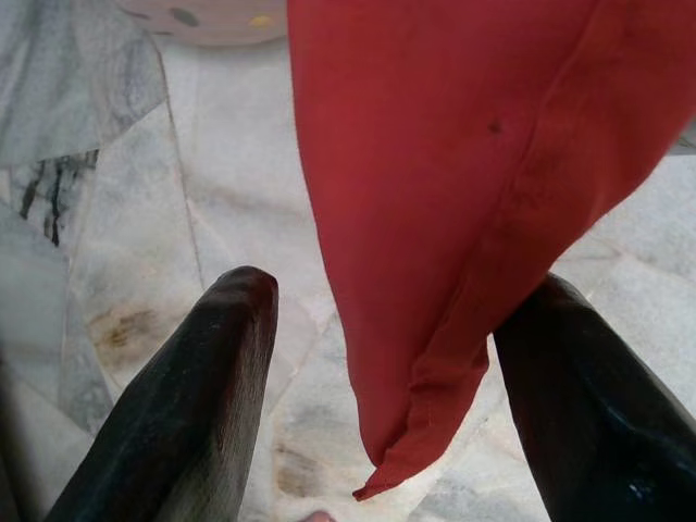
Input: i need the depth for the spot at pixel (156, 94)
I need it in cm.
Output: The depth of the spot at pixel (156, 94) is 71.9 centimetres.
Input: Which is further off, the spot at pixel (539, 294) or the spot at pixel (312, 468)?
Output: Checking the spot at pixel (539, 294) against the spot at pixel (312, 468), the farther from the camera turns out to be the spot at pixel (312, 468).
Input: Need depth of the spot at pixel (643, 337) from the camera. I need it in cm.
Output: Along the camera's viewing axis, the spot at pixel (643, 337) is 61.2 centimetres out.
Input: Which is the closer of the two, the spot at pixel (230, 183) or the spot at pixel (447, 156)?
Output: Between the spot at pixel (230, 183) and the spot at pixel (447, 156), the one that comes first in depth is the spot at pixel (447, 156).
Input: Please estimate how far the spot at pixel (230, 183) lies from the spot at pixel (539, 294). I need it in cm.
Output: The segment joining the spot at pixel (230, 183) and the spot at pixel (539, 294) has a length of 70.2 centimetres.
Input: Give the 3D distance separating the spot at pixel (643, 337) and the spot at pixel (447, 156). I need it in cm.
Output: The straight-line distance between the spot at pixel (643, 337) and the spot at pixel (447, 156) is 68.0 centimetres.
Input: Could you tell me how far apart the spot at pixel (312, 468) and the spot at pixel (126, 79) really are in cm?
Output: Measured in 3D, the distance from the spot at pixel (312, 468) to the spot at pixel (126, 79) is 72.1 centimetres.
